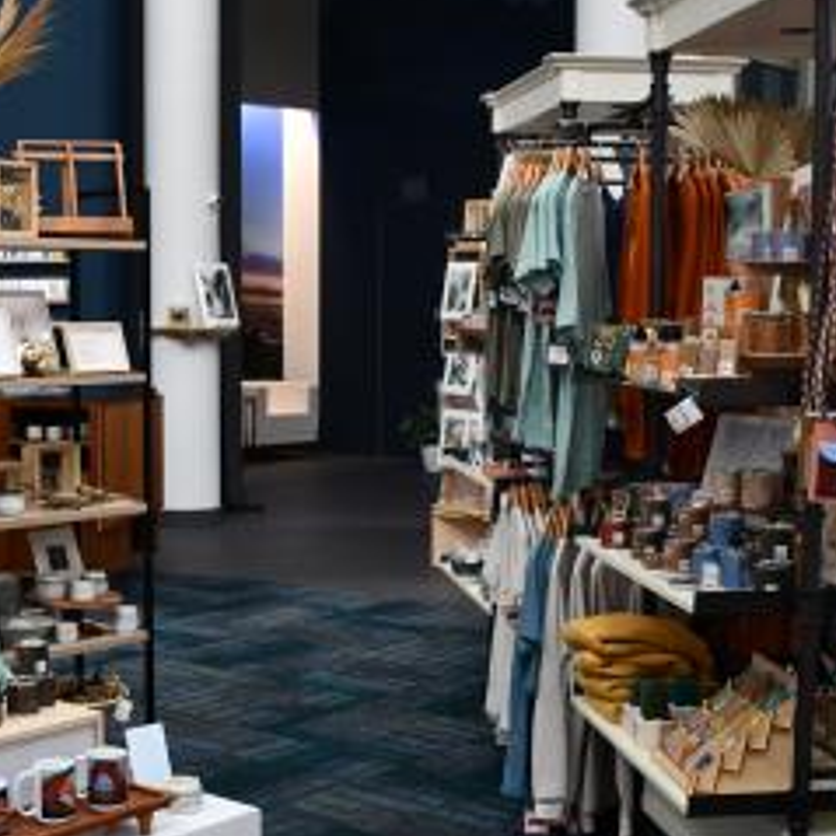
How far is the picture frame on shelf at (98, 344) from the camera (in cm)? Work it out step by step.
Endpoints: (59, 345), (128, 345)
Real size ≈ 23.5 cm
Apparent size = 128 − 59 = 69 px
Focal length ≈ 1680 px
Depth = focal length × real size / apparent size = 1680 × 23.5 / 69 = 572.2 cm
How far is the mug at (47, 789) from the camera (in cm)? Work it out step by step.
Endpoints: (9, 790), (77, 790)
Real size ≈ 14.0 cm
Apparent size = 77 − 9 = 68 px
Depth = focal length × real size / apparent size = 1680 × 14.0 / 68 = 345.9 cm
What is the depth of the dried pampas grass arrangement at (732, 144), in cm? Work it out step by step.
Endpoints: (671, 126), (809, 149)
Real size ≈ 39.5 cm
Apparent size = √((809 − 671)² + (149 − 126)²) = 140 px
Depth = focal length × real size / apparent size = 1680 × 39.5 / 140 = 474.0 cm
